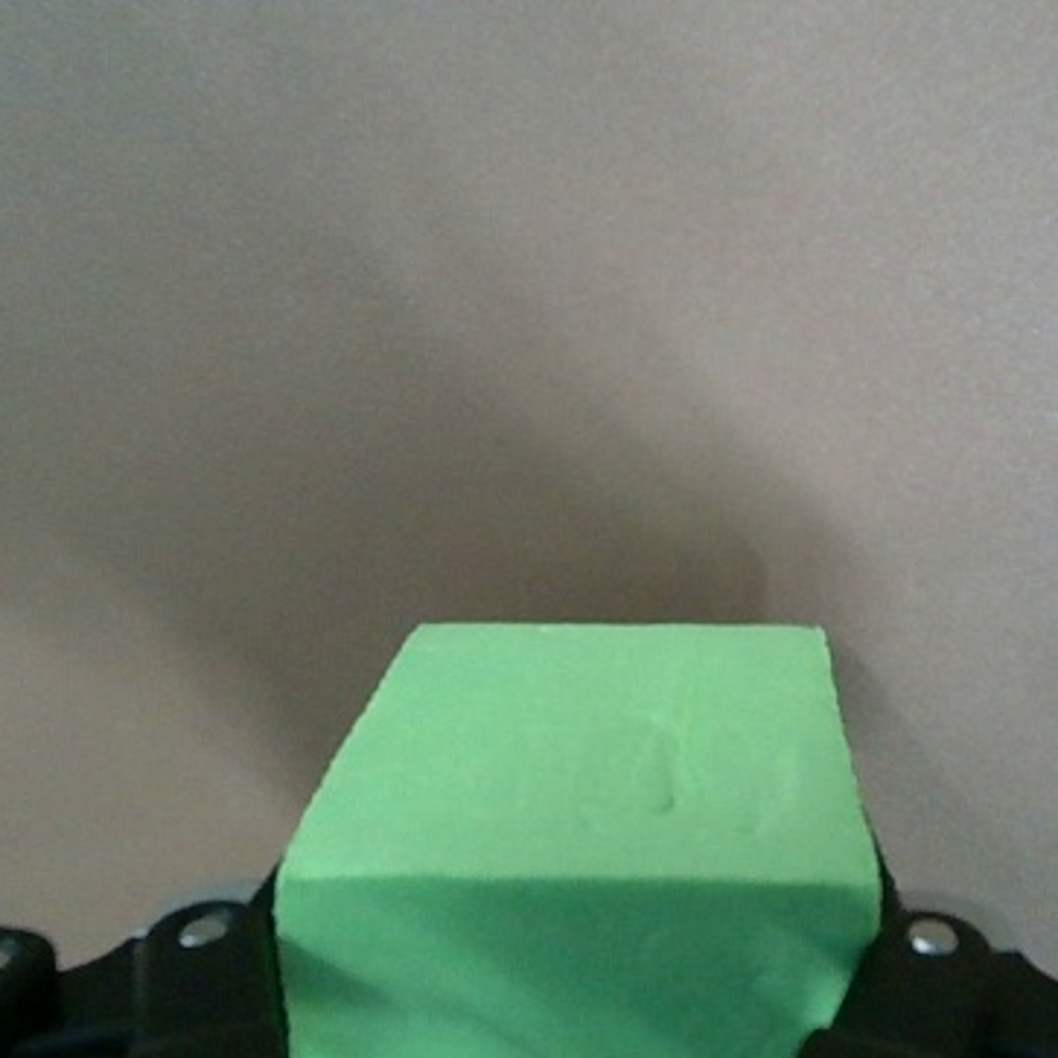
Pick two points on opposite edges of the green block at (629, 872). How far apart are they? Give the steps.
True span ≈ 5.7 cm
Opposite edges: (281, 872), (875, 872)
Span in the image = 875 − 281 = 594 px
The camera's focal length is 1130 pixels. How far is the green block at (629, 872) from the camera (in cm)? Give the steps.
Distance = focal length × true span ÷ span in the image = 1130 × 5.7 ÷ 594 = 10.8 cm
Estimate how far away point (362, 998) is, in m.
0.108
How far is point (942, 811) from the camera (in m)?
0.183
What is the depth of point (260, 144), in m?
0.169
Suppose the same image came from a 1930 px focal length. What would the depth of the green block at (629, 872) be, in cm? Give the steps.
Distance = focal length × true span ÷ span in the image = 1930 × 5.7 ÷ 594 = 18.5 cm
